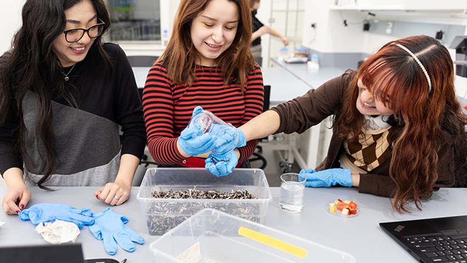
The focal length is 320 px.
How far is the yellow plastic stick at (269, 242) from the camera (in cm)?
70.7
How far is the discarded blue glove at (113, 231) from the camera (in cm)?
80.7
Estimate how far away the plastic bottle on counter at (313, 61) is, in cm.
336.7
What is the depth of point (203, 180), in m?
0.861
